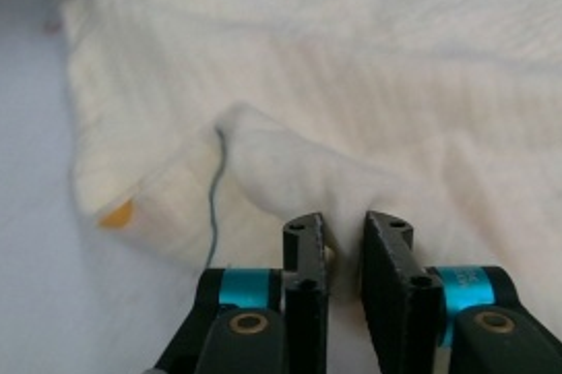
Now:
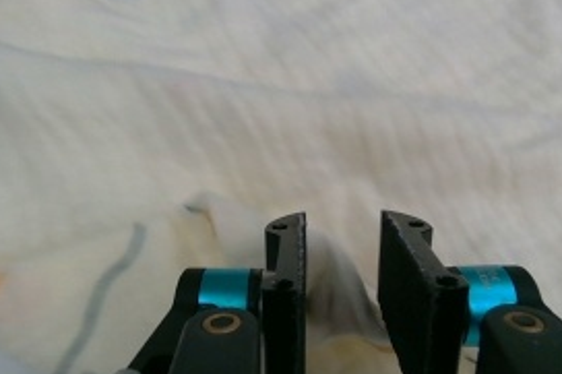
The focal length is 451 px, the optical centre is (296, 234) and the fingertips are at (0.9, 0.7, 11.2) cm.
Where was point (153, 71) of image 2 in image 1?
[283, 33]
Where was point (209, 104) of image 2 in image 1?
[333, 60]
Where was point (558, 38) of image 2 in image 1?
out of view
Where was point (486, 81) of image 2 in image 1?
out of view
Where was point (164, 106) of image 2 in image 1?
[291, 62]
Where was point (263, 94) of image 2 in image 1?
[381, 53]
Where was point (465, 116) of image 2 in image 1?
[560, 80]
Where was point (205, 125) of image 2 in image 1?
[328, 77]
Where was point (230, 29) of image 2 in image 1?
[344, 2]
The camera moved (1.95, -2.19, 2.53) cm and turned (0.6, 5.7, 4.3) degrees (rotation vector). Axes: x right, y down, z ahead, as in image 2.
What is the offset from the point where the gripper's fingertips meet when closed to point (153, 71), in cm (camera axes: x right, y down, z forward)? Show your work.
Match in image 1: (283, 33)
Lens distortion: small
Corrected for the turn = (283, 33) rotated by (-0.6, -5.7, -4.3) degrees = (223, 40)
Disparity in x = 223 - 153 = 70 px
Pixels from centre = 223 - 296 = -73 px
Depth = (focal length · move right - pixels from centre · move ahead) / disparity = (451 · 1.95 - (-73) · 2.53) / 70 = (879.45 - (-184.69)) / 70 = 1064.14 / 70 = 15.2 cm
Right of the camera = (x - centre x) · depth / focal length = (153 - 296) · 15.2 / 451 = -4.8 cm
Down from the camera = (y - centre y) · depth / focal length = (71 - 234) · 15.2 / 451 = -5.5 cm
Offset = (right, down, depth) - fingertips = (-4.8, -5.5, 15.2) - (0.9, 0.7, 11.2) = (-5.7, -6.2, 4.0) cm
Would closing now pinch that exact spot? no
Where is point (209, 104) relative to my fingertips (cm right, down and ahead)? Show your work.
Match in image 1: (333, 60)
Lens distortion: small
Corrected for the turn = (333, 60) rotated by (-0.6, -5.7, -4.3) degrees = (275, 65)
Disparity in x = 275 - 209 = 66 px
Pixels from centre = 275 - 296 = -21 px
Depth = (focal length · move right - pixels from centre · move ahead) / disparity = (451 · 1.95 - (-21) · 2.53) / 66 = (879.45 - (-53.13)) / 66 = 932.58 / 66 = 14.1 cm
Right of the camera = (x - centre x) · depth / focal length = (209 - 296) · 14.1 / 451 = -2.7 cm
Down from the camera = (y - centre y) · depth / focal length = (104 - 234) · 14.1 / 451 = -4.1 cm
Offset = (right, down, depth) - fingertips = (-2.7, -4.1, 14.1) - (0.9, 0.7, 11.2) = (-3.6, -4.8, 2.9) cm
Would closing now pinch that exact spot? no
